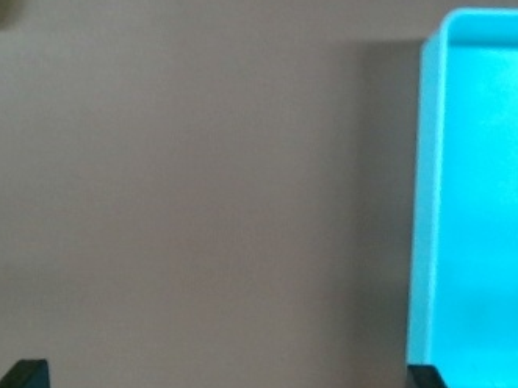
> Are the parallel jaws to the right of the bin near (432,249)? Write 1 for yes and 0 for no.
0
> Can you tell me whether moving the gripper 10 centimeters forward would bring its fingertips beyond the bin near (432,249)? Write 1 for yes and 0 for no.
0
